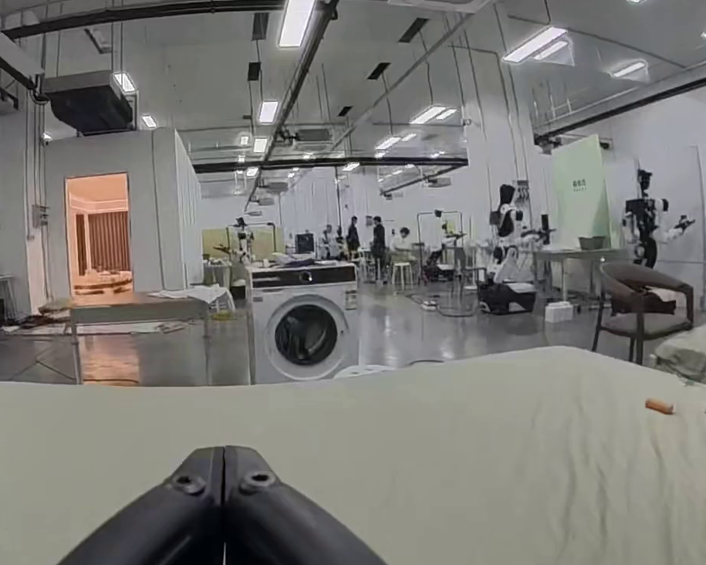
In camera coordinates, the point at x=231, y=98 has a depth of 853.5 centimeters.
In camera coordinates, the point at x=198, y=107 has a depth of 835.2 centimeters.
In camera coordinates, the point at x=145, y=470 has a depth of 68.1 centimeters.
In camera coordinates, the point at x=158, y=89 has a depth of 796.4 centimeters.
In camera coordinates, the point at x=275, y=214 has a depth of 851.2 centimeters.
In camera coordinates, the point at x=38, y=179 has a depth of 562.6 centimeters.
